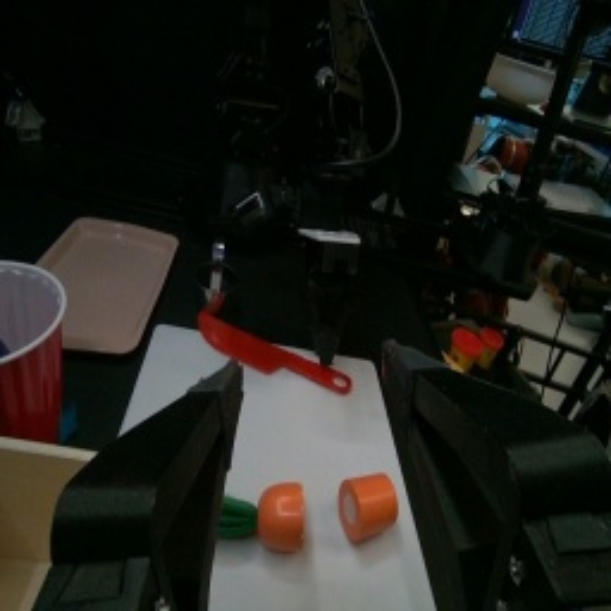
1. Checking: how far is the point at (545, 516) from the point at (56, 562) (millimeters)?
93 millimeters
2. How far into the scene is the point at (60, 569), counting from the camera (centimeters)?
6.9 centimeters
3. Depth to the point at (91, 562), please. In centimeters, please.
6.9 centimeters
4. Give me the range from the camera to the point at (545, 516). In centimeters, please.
7.2 centimeters
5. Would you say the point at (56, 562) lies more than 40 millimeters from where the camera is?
yep
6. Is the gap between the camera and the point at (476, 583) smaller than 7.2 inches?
yep
